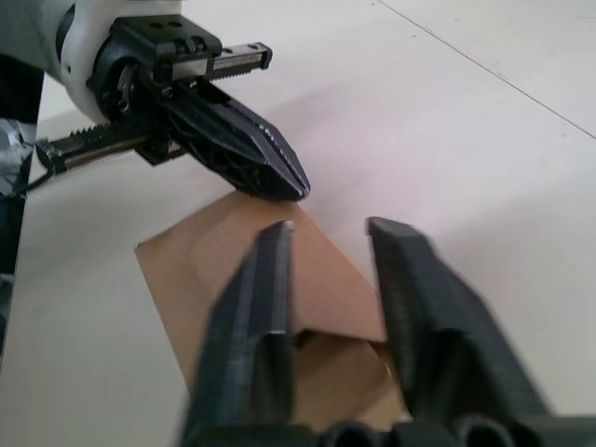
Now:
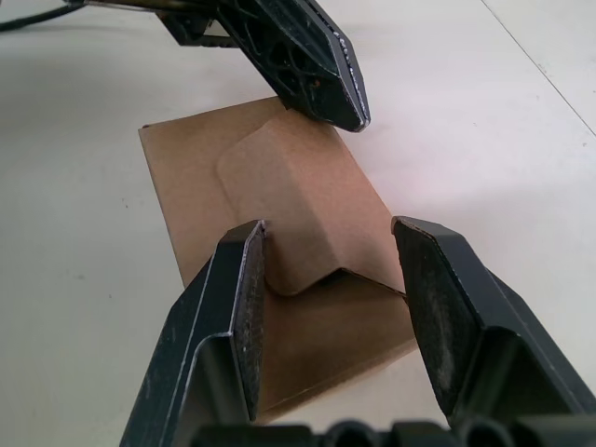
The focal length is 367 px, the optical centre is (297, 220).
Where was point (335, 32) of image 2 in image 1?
[260, 125]
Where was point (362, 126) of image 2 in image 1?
[302, 195]
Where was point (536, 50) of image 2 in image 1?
[492, 61]
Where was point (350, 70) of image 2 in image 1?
[280, 152]
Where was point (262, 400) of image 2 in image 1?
on the gripper
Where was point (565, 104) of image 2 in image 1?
[534, 103]
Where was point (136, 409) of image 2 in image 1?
on the gripper
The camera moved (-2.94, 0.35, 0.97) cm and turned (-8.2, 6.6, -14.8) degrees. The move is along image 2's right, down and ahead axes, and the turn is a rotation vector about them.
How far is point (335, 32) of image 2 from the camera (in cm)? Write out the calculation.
Match in image 1: (260, 125)
Lens distortion: small
Corrected for the turn = (260, 125) rotated by (8.2, -6.6, 14.8) degrees = (248, 52)
Parallax in x = 248 - 335 = -87 px
Pixels from centre = 248 - 297 = -49 px
Depth = (focal length * move right - pixels from centre * move ahead) / parallax = (367 * (-2.94) - (-49) * 0.97) / (-87) = (-1078.98 - (-47.53)) / (-87) = -1031.45 / (-87) = 11.9 cm
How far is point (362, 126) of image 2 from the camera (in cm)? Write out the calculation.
Match in image 1: (302, 195)
Lens distortion: small
Corrected for the turn = (302, 195) rotated by (8.2, -6.6, 14.8) degrees = (273, 138)
Parallax in x = 273 - 362 = -89 px
Pixels from centre = 273 - 297 = -24 px
Depth = (focal length * move right - pixels from centre * move ahead) / parallax = (367 * (-2.94) - (-24) * 0.97) / (-89) = (-1078.98 - (-23.28)) / (-89) = -1055.7 / (-89) = 11.9 cm
